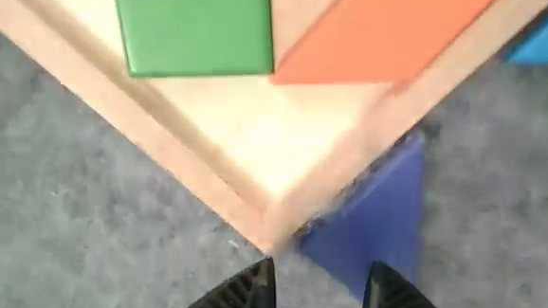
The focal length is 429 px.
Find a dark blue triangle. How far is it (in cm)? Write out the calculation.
Pixel: (374, 216)
Endpoints: (354, 184), (419, 255)
Apparent size = √((419 − 354)² + (255 − 184)²) = 96 px
Physical size ≈ 2.8 cm
Distance = focal length × physical size / apparent size = 429 × 2.8 / 96 = 12.5 cm
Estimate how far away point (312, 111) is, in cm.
11.5
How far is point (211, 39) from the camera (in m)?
0.099
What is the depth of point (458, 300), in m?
0.141
